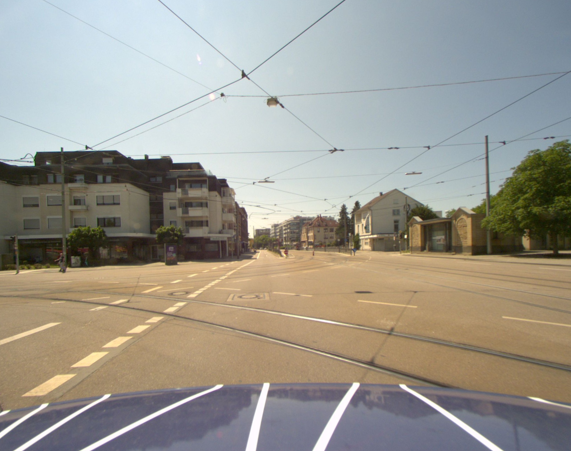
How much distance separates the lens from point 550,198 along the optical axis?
23955 mm

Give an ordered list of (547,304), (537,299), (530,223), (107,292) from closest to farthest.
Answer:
(547,304), (537,299), (107,292), (530,223)

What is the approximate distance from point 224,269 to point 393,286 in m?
13.2

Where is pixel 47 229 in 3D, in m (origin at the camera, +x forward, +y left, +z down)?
(30.79, 29.42, 0.44)

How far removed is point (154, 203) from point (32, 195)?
1400 cm

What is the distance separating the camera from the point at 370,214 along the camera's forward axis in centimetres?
6401

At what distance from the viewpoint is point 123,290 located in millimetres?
10886

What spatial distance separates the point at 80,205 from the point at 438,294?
3785cm

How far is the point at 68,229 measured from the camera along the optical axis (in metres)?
31.1

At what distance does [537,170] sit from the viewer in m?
24.6

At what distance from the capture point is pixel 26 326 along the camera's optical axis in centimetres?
559

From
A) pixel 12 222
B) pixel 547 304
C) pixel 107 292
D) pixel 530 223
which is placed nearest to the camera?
pixel 547 304

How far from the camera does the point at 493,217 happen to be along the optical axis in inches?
1056

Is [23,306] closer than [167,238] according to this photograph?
Yes

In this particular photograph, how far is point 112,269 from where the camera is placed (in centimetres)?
2357

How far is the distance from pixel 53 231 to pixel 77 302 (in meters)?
31.3

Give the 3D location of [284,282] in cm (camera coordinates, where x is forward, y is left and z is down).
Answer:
(1138, 9, 252)

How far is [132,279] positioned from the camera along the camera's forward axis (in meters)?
14.8

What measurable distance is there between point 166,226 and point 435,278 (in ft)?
116

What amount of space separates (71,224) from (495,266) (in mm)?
43143

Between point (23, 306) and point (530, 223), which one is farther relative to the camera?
point (530, 223)

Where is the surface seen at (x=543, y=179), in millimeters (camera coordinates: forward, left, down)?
(23763, -20929, -3598)
